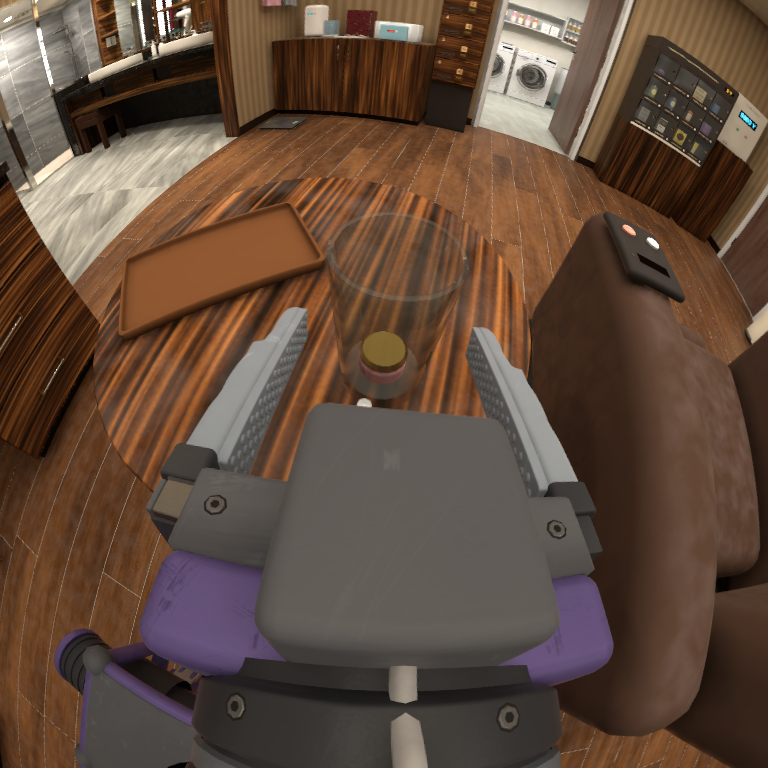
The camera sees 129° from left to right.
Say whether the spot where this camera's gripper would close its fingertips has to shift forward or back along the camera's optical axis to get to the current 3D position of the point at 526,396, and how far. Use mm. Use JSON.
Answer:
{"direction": "back", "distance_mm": 51}

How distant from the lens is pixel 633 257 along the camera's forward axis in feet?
1.14

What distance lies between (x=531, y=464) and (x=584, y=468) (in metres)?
0.34

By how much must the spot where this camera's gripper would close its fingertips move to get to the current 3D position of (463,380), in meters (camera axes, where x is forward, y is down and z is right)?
(0.082, 0.023, 0.057)

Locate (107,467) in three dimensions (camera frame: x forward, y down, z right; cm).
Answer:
(74.4, 24.4, -80.7)

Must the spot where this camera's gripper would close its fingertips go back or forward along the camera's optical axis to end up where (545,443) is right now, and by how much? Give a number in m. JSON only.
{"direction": "back", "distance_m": 0.071}

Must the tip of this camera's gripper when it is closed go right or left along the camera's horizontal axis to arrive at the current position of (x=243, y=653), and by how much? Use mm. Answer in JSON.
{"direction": "left", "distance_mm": 22}

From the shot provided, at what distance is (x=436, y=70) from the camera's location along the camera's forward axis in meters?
1.70

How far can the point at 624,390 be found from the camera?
31.0cm

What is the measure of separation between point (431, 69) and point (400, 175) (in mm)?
1374

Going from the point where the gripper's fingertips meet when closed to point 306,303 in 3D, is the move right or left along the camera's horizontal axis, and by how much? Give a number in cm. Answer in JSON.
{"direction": "left", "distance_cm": 6.7}

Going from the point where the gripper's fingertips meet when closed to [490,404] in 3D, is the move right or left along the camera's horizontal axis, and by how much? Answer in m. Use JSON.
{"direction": "right", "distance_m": 0.039}

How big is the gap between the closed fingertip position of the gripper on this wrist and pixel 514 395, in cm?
7.4

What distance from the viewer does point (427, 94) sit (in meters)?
2.04

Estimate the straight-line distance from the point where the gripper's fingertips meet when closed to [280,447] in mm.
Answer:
107

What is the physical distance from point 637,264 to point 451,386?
33.6 cm

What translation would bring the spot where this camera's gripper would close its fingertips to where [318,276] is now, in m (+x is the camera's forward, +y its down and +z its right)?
(0.123, -0.070, -0.061)

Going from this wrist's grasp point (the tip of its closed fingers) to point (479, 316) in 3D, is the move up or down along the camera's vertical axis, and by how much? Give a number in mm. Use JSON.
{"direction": "up", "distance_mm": 32}

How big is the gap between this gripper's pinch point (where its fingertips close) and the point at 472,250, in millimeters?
218

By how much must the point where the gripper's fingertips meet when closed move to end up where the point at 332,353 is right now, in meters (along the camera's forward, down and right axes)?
(0.084, 0.003, -0.041)
